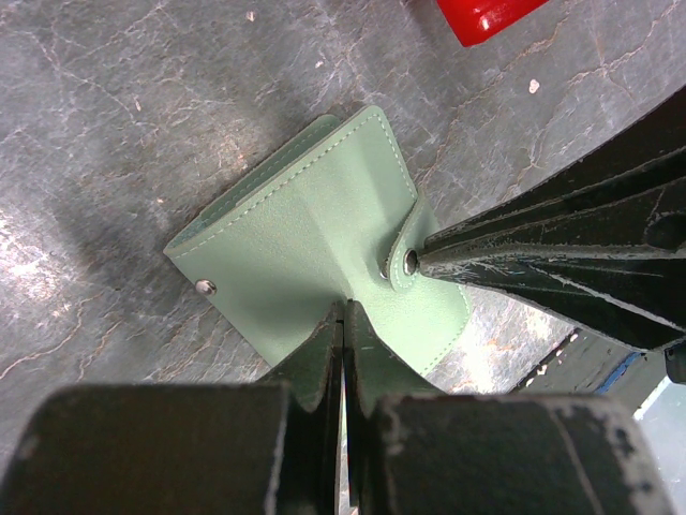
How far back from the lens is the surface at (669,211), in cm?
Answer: 9.0
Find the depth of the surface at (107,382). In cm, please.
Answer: 13.1
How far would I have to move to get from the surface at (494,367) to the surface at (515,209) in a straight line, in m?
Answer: 0.130
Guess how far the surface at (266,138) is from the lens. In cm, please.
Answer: 14.0
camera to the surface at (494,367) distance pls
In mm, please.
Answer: 228
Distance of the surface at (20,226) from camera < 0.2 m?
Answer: yes
